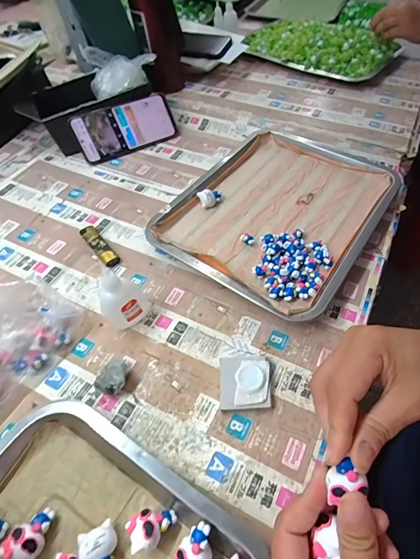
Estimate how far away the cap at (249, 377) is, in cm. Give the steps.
Opposite edges: (249, 360), (249, 393)
True span across the view ≈ 3.2 cm
Span in the image = 393 − 360 = 33 px
Focal length ≈ 350 px
Distance = focal length × true span ÷ span in the image = 350 × 3.2 ÷ 33 = 33.9 cm
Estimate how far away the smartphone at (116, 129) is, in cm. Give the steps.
Opposite edges: (77, 142), (171, 110)
True span across the view ≈ 17.2 cm
Span in the image = √((171 − 77)² + (142 − 110)²) = 99 px
Distance = focal length × true span ÷ span in the image = 350 × 17.2 ÷ 99 = 60.8 cm
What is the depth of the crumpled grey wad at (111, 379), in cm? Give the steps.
Opposite edges: (124, 360), (100, 391)
True span across the view ≈ 3.9 cm
Span in the image = √((124 − 100)² + (391 − 360)²) = 39 px
Distance = focal length × true span ÷ span in the image = 350 × 3.9 ÷ 39 = 35.0 cm
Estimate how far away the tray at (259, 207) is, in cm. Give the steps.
Opposite edges: (177, 195), (337, 292)
True span across the view ≈ 27.2 cm
Span in the image = √((337 − 177)² + (292 − 195)²) = 187 px
Distance = focal length × true span ÷ span in the image = 350 × 27.2 ÷ 187 = 50.9 cm
